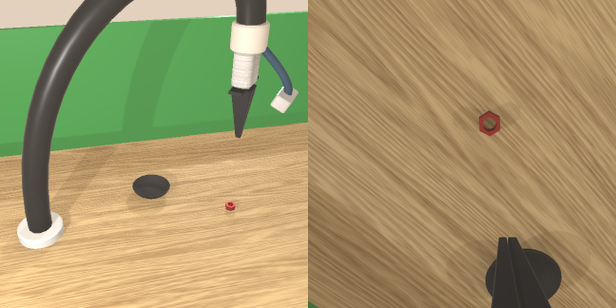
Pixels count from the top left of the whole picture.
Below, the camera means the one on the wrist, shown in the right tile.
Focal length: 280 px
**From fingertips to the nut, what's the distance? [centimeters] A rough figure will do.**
The gap is 17 centimeters.

